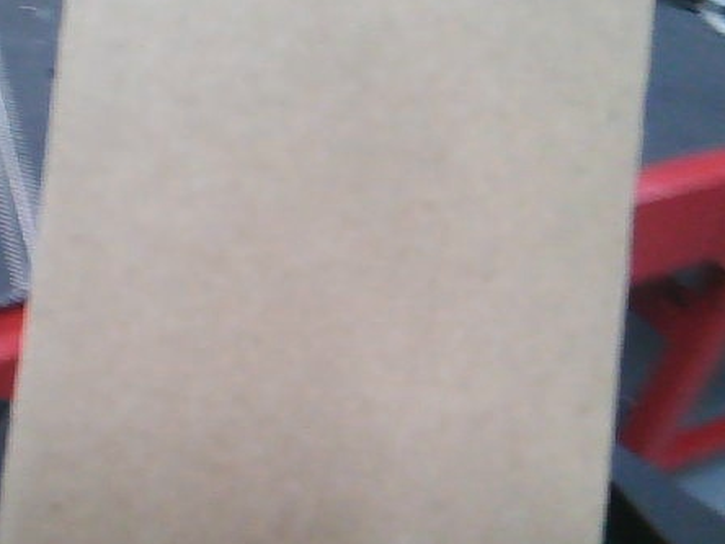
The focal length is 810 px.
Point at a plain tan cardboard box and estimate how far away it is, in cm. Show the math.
Location: (314, 407)
Opposite edges: (43, 230), (625, 285)
Size in pixels = sqrt((625 - 43)^2 + (285 - 230)^2) = 585 px
True size: about 5.5 cm
Distance from the camera = focal length * true size / size in pixels = 810 * 5.5 / 585 = 7.6 cm
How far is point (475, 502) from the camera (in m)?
0.075
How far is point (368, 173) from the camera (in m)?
0.075
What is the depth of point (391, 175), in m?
0.075
